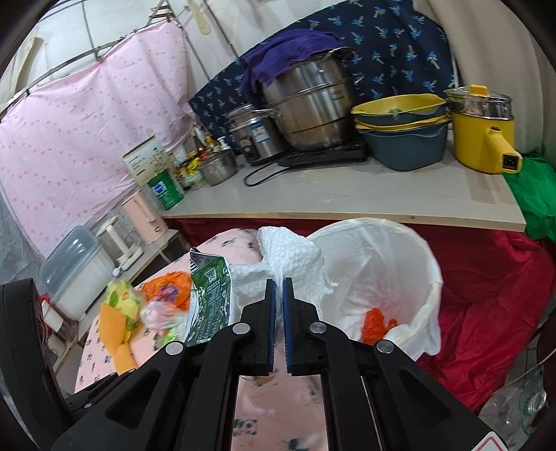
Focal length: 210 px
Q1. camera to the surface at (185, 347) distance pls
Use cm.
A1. 6.5 cm

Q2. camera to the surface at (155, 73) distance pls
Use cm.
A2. 87.1 cm

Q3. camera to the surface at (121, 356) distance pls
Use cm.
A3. 30.6 cm

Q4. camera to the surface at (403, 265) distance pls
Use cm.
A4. 32.0 cm

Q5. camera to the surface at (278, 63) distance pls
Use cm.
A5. 39.0 cm

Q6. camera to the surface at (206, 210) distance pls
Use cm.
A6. 70.0 cm

